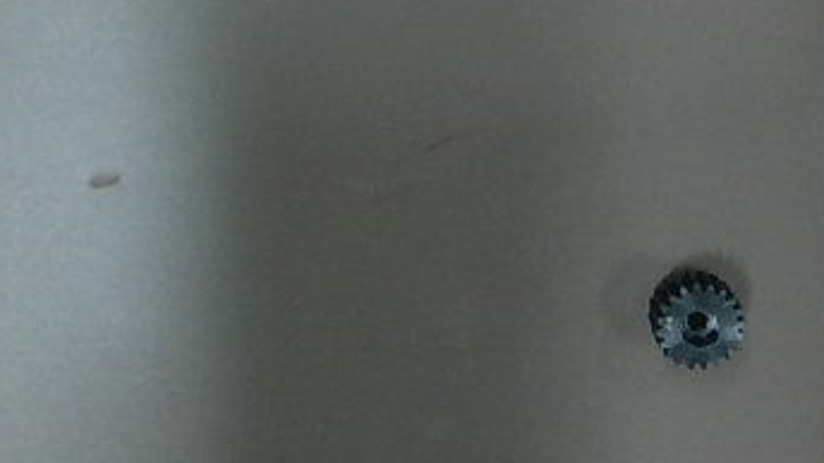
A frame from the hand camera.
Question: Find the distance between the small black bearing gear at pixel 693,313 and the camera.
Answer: 264 millimeters

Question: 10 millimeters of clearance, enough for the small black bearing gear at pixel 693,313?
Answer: Nope

